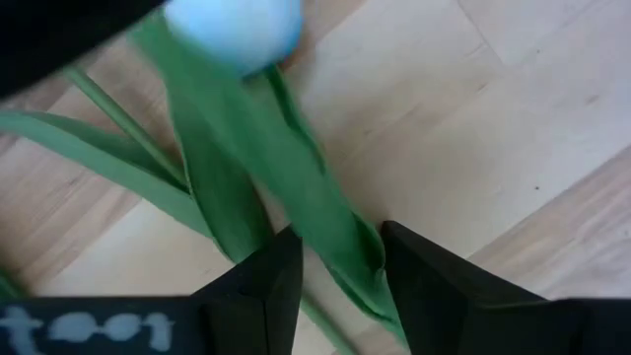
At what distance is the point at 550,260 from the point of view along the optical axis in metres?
0.098

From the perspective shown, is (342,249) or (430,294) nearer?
(430,294)

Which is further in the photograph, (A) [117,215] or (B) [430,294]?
(A) [117,215]

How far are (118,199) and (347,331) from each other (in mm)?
87

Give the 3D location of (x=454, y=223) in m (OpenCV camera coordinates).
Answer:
(0.042, 0.013, 0.098)

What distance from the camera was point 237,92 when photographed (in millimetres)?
85

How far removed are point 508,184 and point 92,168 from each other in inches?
4.97

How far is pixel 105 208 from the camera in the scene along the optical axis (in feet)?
0.334

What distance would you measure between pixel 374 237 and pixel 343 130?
34 mm

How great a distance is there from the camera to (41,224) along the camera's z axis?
0.104m

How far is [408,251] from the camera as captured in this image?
0.083 metres

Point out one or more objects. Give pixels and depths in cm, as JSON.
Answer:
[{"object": "bloom", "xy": [237, 29], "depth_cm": 7.2}]

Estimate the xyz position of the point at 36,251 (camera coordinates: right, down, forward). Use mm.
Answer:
(-95, 24, 107)

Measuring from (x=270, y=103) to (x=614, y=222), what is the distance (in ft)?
0.352

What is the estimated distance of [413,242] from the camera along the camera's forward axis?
0.086 metres

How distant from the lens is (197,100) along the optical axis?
8.8cm

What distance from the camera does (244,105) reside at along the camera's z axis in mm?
86
